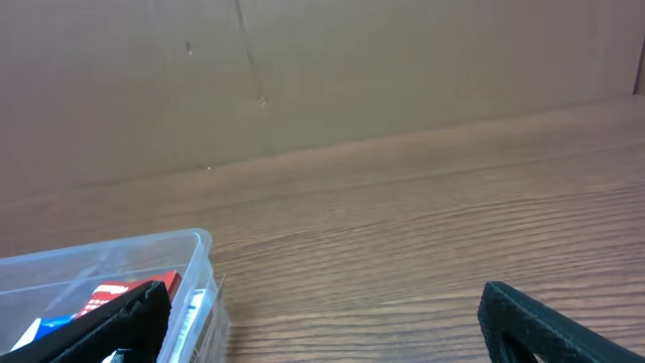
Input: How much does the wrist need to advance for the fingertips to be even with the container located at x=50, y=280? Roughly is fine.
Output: ~6in
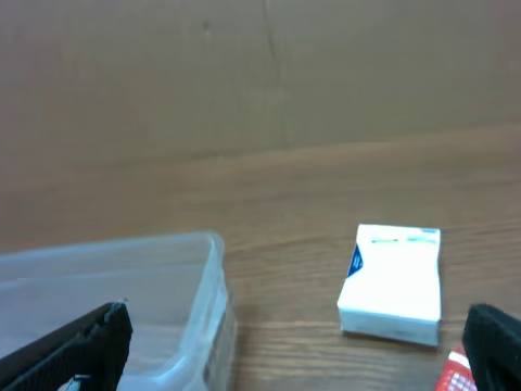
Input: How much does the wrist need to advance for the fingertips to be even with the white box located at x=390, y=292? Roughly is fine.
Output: ~6in
